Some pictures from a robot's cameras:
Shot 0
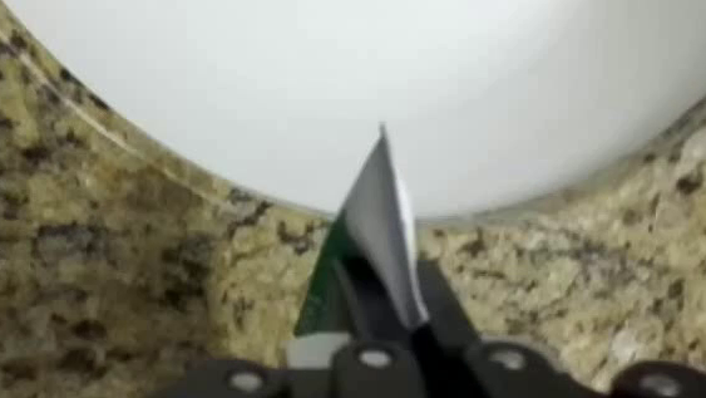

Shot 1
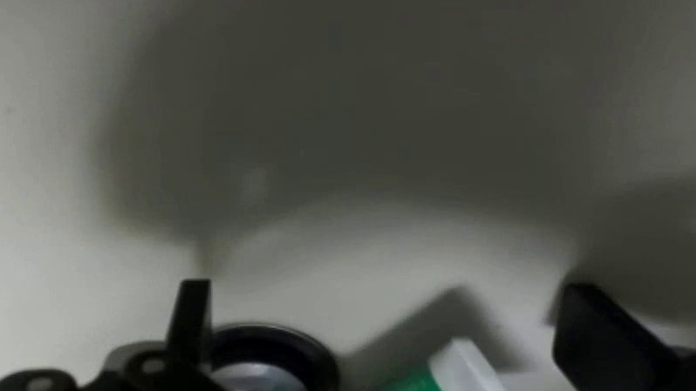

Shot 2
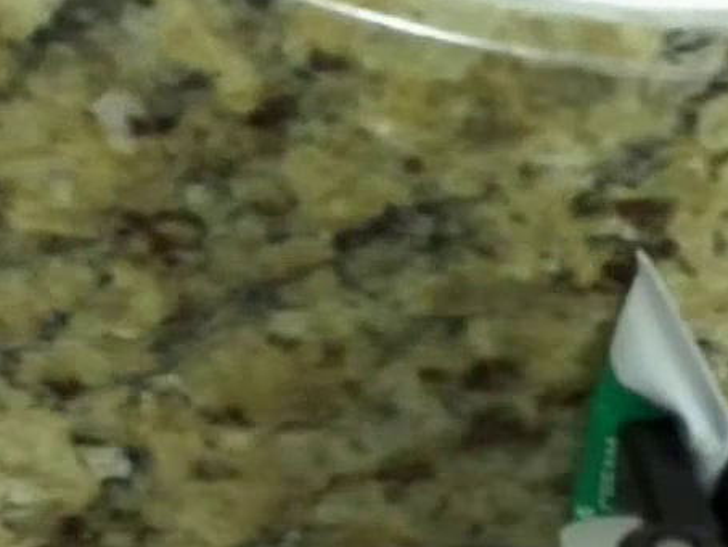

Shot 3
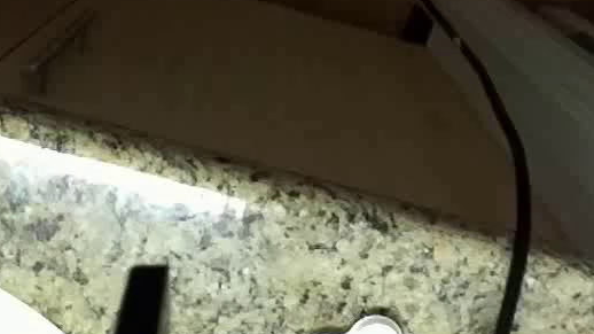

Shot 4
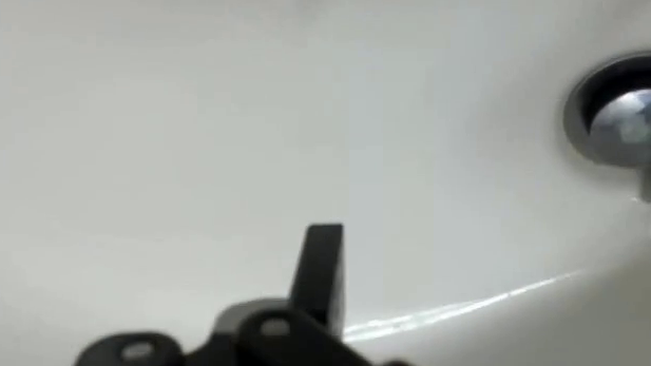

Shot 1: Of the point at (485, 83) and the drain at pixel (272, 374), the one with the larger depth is the drain at pixel (272, 374).
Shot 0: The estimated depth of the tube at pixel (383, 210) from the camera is sixteen centimetres.
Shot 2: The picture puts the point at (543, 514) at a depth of nineteen centimetres.
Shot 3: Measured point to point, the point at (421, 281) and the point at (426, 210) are four centimetres apart.
